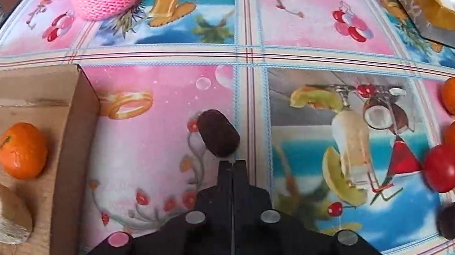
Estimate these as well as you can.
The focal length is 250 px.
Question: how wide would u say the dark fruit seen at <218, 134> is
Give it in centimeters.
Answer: about 1.8 centimeters

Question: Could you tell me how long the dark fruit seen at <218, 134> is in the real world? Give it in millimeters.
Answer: about 30 millimeters

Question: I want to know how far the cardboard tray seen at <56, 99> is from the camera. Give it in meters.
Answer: about 0.137 meters

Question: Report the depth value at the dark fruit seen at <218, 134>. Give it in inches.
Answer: about 5.2 inches

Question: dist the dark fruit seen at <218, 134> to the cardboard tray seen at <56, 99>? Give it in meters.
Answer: about 0.114 meters

